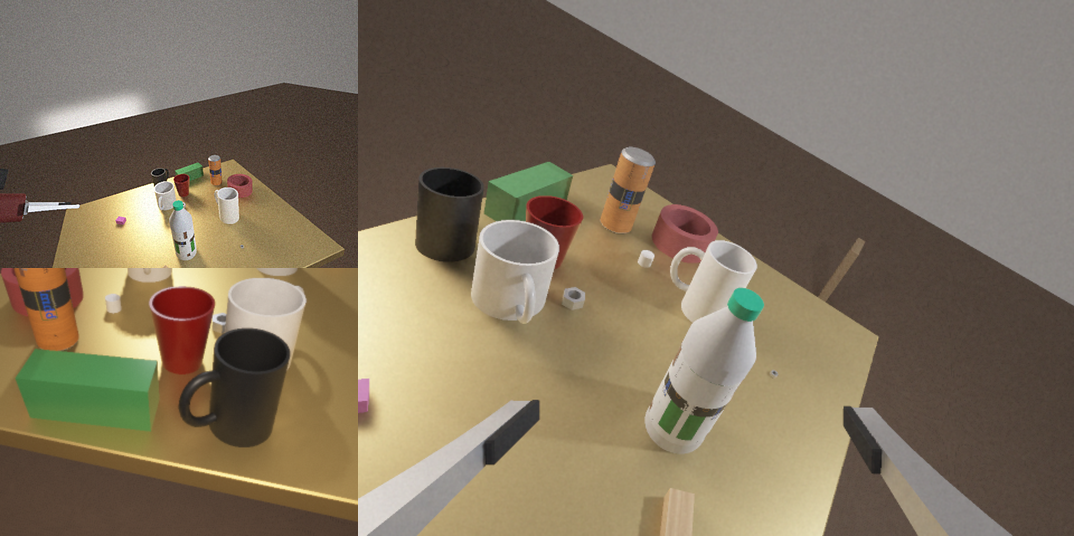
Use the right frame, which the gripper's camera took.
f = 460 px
Query: Could you check which is nearer to the camera, the mug @ (510, 278) or the nut @ (571, 295)?
Result: mug
Query: Could you check which is nearer to the camera, the cup @ (556, 215) or the block @ (677, 514)?
Result: block
Query: Could you check which is nearer to the camera, the point at (463, 134) or the bottle @ (704, 374)?
Result: bottle @ (704, 374)
Query: Could you check which is nearer to the camera, the cap @ (645, 258) or the point at (477, 150)?
Result: cap @ (645, 258)
Query: Could you check which is nearer to the camera, the point at (477, 488) or the point at (504, 171)?
Result: point at (477, 488)
Query: Could you check which is nearer to the camera, the point at (664, 229) or the point at (962, 416)?
Result: point at (664, 229)
